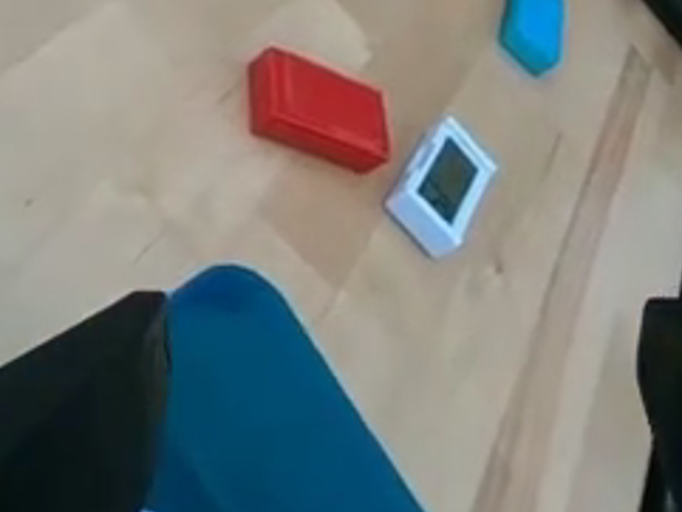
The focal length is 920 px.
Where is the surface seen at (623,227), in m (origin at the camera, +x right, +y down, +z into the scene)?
(0.163, -0.017, 0.534)

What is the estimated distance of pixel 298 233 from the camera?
0.360 metres

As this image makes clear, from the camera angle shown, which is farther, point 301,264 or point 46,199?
point 301,264

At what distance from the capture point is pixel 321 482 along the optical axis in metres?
0.268

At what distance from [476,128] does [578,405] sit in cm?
14.5

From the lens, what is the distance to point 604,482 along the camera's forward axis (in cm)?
43.4

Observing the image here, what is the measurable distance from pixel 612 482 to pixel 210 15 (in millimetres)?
280

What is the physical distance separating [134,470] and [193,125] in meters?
0.260

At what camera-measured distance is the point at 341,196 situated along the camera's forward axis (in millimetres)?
384

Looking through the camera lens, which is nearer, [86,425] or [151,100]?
[86,425]

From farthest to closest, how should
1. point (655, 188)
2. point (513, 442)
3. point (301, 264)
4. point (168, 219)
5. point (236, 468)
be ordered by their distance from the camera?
point (655, 188) → point (513, 442) → point (301, 264) → point (168, 219) → point (236, 468)

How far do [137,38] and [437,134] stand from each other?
15.0 cm

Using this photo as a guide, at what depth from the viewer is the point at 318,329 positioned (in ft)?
1.147

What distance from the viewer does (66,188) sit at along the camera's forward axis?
0.973 ft

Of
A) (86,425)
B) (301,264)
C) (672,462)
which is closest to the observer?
(86,425)

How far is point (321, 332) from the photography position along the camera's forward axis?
35.0 cm

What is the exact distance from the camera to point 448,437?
1.236 ft

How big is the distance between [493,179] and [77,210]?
0.234 m

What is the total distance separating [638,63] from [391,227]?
326mm

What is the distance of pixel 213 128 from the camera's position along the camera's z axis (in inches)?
13.74

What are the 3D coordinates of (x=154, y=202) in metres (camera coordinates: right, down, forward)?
(-0.065, -0.019, 0.319)

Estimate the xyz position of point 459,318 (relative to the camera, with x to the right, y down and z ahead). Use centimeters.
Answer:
(5.2, 2.6, 40.7)
